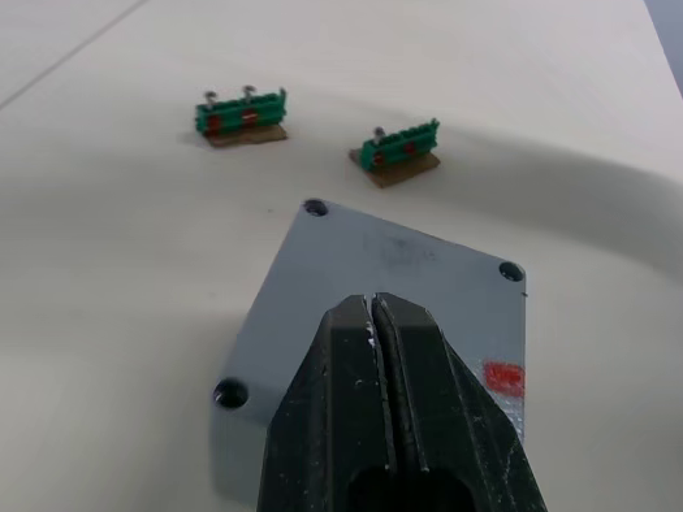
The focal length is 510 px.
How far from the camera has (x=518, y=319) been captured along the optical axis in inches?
5.51

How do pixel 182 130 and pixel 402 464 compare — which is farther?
pixel 182 130

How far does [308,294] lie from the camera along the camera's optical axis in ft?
0.435

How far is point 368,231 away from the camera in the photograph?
15.3cm

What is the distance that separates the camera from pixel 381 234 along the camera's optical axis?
153 mm

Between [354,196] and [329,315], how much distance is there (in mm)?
173

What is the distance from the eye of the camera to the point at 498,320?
5.45 inches

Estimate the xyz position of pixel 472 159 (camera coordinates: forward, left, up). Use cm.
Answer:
(29.3, -7.4, 5.5)

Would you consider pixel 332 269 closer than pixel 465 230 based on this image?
Yes

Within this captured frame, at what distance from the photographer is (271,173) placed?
0.825 ft

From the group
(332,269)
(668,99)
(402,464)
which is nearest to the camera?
(402,464)

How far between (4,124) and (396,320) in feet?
0.791

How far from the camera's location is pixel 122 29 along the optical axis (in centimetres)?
31.7

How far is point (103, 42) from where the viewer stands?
30.3 centimetres

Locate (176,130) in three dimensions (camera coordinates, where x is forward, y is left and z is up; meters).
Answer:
(0.260, 0.084, 0.064)

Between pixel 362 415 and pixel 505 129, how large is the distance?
11.57 inches

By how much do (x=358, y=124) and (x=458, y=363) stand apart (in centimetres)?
24.0

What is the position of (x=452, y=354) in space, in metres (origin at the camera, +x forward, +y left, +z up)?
(0.074, -0.016, -0.014)

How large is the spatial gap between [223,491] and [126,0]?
335 mm

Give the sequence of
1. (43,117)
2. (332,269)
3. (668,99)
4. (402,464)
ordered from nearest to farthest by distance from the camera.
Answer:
(402,464) → (332,269) → (43,117) → (668,99)

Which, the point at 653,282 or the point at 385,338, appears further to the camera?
the point at 653,282

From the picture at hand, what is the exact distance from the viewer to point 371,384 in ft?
0.217

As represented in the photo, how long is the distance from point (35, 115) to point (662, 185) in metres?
0.353
